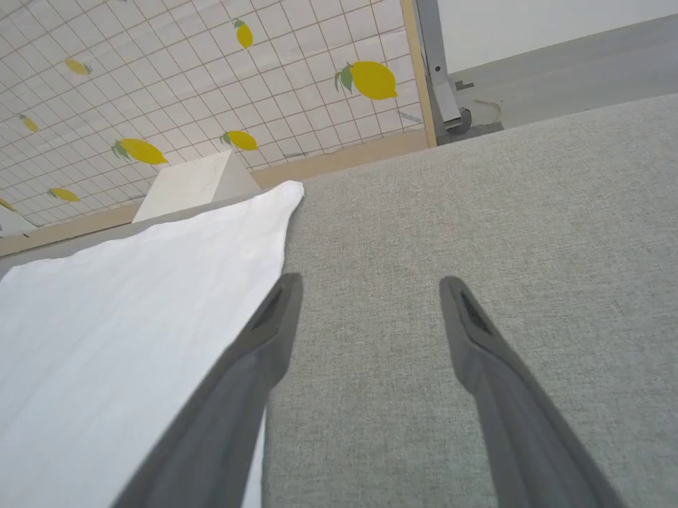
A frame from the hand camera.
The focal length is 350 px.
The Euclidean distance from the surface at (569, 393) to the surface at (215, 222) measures 277 millimetres.
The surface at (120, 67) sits 708 millimetres from the camera.
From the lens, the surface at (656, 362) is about 132 millimetres away.
